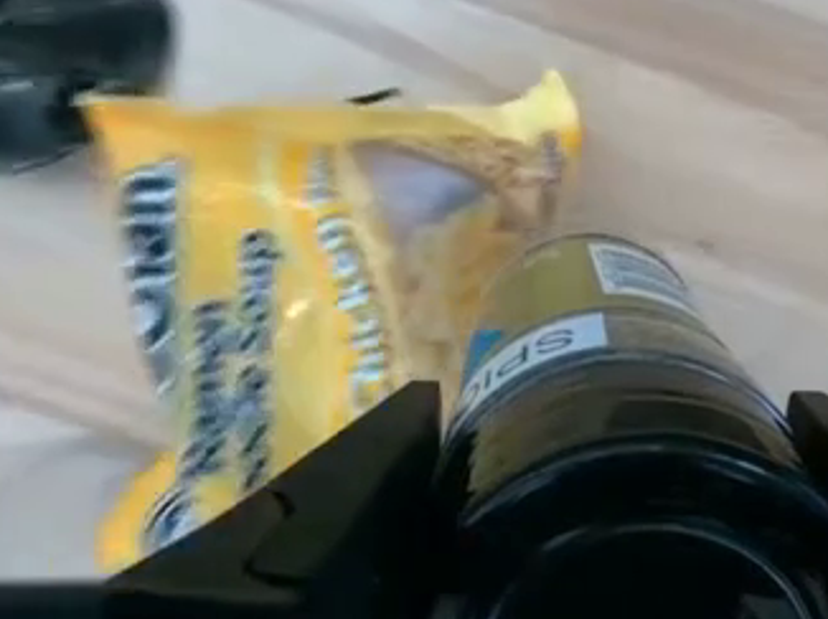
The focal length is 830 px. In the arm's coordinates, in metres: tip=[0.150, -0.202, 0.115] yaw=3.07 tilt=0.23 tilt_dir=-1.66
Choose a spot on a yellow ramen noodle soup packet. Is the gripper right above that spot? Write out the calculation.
Yellow ramen noodle soup packet: at (323, 224)
Going straight down, the gripper lands at: (621, 421)
Error right in the picture ≈ -0.060 m
Error up in the picture ≈ 0.021 m
Picture right, in the arm's axes = (cos(yaw), sin(yaw)) = (cos(3.07), sin(3.07)) = (-0.997, 0.072)
Picture up, in the arm's axes = (-sin(yaw), cos(yaw)) = (-0.072, -0.997)
Move = error right × picture right + error up × picture up = -0.060 × (-0.997, 0.072) + 0.021 × (-0.072, -0.997) = (0.058, -0.025) m
Goal = tip + move = (0.150, -0.202) + (0.058, -0.025) = (0.208, -0.227) m
Length of the move = √(0.058² + (-0.025)²) = 0.063 m
Lined up (within 0.02 m)? 0.063 ≥ 0.02, so no
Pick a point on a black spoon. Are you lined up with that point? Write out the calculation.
Black spoon: at (69, 36)
Going straight down, the gripper lands at: (621, 421)
Error right in the picture ≈ -0.133 m
Error up in the picture ≈ 0.068 m
Picture right, in the arm's axes = (cos(yaw), sin(yaw)) = (cos(3.07), sin(3.07)) = (-0.997, 0.072)
Picture up, in the arm's axes = (-sin(yaw), cos(yaw)) = (-0.072, -0.997)
Move = error right × picture right + error up × picture up = -0.133 × (-0.997, 0.072) + 0.068 × (-0.072, -0.997) = (0.128, -0.077) m
Goal = tip + move = (0.150, -0.202) + (0.128, -0.077) = (0.278, -0.279) m
Length of the move = √(0.128² + (-0.077)²) = 0.149 m
Lined up (within 0.02 m)? 0.149 ≥ 0.02, so no
